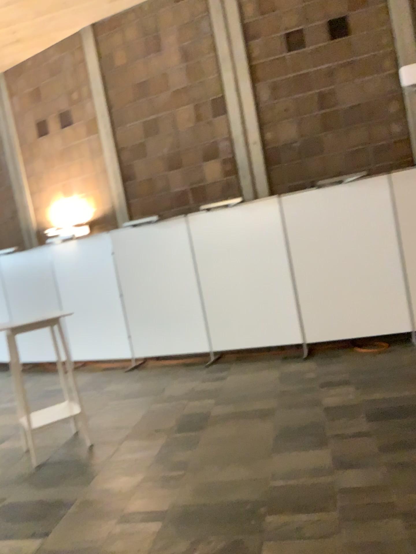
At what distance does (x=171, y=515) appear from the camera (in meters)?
2.78

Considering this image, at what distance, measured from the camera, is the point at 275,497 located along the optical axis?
2752mm

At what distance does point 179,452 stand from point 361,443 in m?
1.34

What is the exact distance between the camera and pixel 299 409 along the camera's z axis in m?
3.98

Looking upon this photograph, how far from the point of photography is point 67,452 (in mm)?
3969

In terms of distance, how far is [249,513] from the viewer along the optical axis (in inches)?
105

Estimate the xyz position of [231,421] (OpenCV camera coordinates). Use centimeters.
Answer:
(21, 129, 397)

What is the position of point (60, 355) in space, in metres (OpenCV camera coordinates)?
(-1.26, 0.72, 4.01)

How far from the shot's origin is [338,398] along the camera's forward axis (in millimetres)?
4062

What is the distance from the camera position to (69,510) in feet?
9.90

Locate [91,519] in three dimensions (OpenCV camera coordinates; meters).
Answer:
(-0.72, 1.53, 2.88)

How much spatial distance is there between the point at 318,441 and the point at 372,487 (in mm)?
663

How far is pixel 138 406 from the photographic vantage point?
187 inches

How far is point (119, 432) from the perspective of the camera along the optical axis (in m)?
4.14
